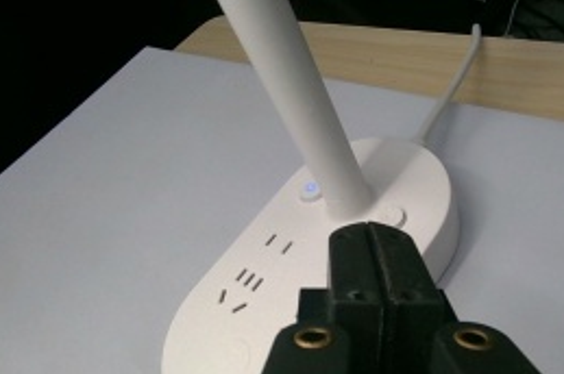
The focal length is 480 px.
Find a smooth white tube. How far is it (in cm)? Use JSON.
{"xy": [332, 166], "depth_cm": 21.2}
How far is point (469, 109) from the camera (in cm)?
30.1
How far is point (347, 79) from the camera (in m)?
0.405
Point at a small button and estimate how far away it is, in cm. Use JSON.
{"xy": [305, 196], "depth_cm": 25.7}
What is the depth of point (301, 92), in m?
0.182
